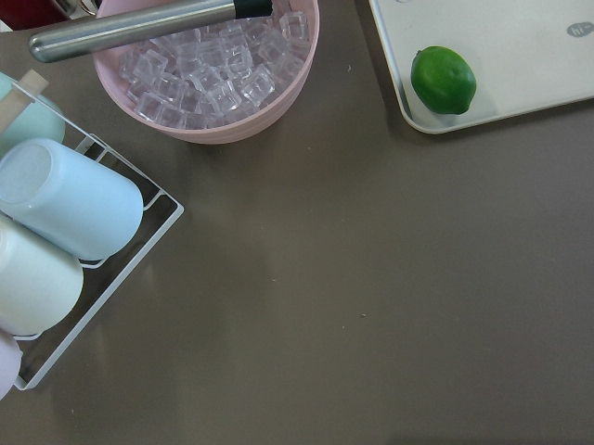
How much deeper does point column 322, row 69 sit in the image than point column 264, row 115?
Answer: Approx. 0.101 metres
What's nearer the camera in this picture, point column 564, row 274 or point column 113, row 159?
Answer: Point column 564, row 274
What's the depth of point column 578, row 239 in this frame?
Answer: Approx. 0.395 metres
What's the camera depth reading for point column 522, row 230?
Answer: Approx. 0.401 metres
What depth does the camera see point column 183, row 247 at?
Answer: Approx. 0.427 metres
How far from point column 322, row 69 is point column 183, row 247?
Answer: Approx. 0.235 metres
